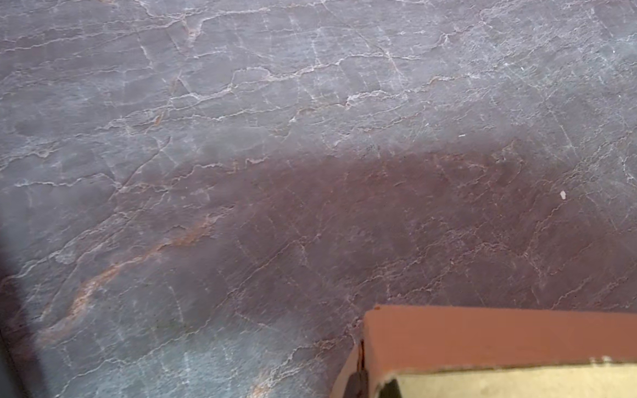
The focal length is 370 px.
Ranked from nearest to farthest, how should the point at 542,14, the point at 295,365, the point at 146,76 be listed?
the point at 295,365 < the point at 146,76 < the point at 542,14

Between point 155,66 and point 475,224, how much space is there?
27.3 centimetres

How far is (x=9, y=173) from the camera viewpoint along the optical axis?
0.861ft

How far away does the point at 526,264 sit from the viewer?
266 mm

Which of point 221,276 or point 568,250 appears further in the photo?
point 568,250

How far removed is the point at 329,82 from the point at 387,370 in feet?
0.853

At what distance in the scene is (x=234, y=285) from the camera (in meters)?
0.246

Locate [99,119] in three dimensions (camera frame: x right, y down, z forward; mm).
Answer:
(-150, -53, 282)

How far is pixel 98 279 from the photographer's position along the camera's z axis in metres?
0.242

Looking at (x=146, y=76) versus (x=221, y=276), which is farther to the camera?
(x=146, y=76)

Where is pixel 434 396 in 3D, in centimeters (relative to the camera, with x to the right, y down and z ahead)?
(3.1, 4.9, 9.8)

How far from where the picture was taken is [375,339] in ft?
0.320

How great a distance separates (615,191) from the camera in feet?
0.976

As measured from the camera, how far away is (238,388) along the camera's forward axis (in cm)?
22.5

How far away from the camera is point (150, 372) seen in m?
0.225

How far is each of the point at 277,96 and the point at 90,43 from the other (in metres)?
0.144

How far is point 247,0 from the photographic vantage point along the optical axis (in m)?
0.338

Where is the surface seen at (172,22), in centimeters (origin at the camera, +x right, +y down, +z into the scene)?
(-11.8, -13.7, 32.1)

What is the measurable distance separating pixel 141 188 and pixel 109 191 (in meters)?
0.019

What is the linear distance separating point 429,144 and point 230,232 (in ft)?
0.548

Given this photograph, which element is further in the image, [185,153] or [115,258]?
[185,153]

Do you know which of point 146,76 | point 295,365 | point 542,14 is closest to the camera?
point 295,365

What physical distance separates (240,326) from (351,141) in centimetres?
14.7
